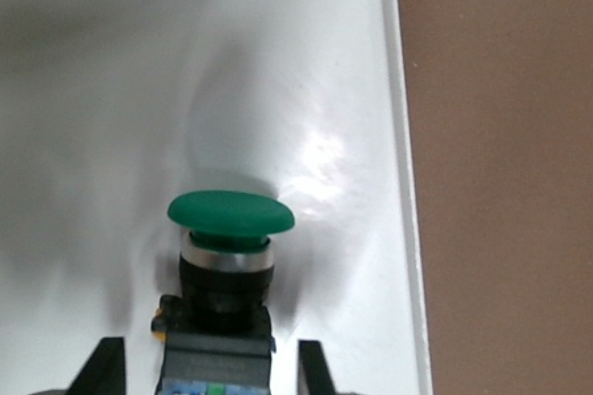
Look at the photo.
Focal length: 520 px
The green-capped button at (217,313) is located 21 mm from the end effector's fingertips.
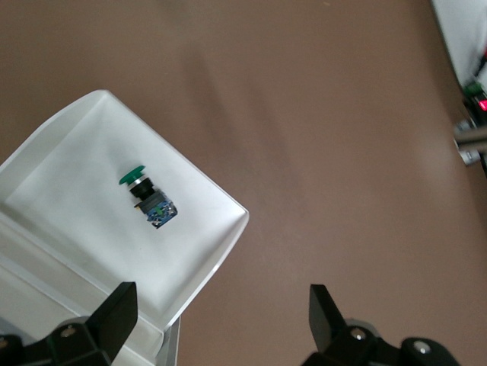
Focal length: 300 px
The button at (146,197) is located 244 mm from the end effector's fingertips.
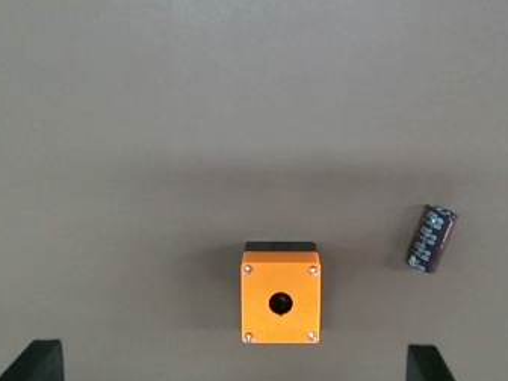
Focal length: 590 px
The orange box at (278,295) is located 386 mm from the end effector's fingertips.
